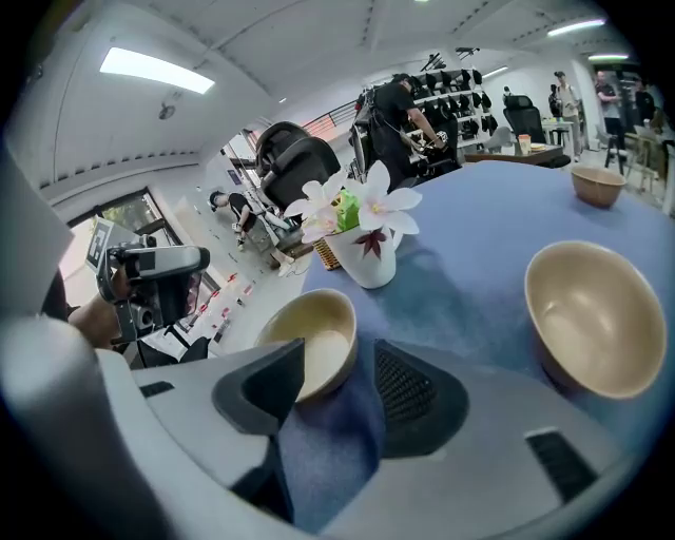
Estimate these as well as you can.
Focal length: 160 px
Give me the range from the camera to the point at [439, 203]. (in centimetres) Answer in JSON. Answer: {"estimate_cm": 31.8}
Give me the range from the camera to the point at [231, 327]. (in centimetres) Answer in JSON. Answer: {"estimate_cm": 197.8}
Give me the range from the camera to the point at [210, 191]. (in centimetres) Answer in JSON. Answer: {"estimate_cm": 207.9}
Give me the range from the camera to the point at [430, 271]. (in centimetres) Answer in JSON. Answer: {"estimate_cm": 18.6}
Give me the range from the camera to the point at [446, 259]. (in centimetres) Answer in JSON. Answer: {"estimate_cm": 18.6}
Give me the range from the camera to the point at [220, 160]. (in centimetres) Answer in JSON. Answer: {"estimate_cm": 300.6}
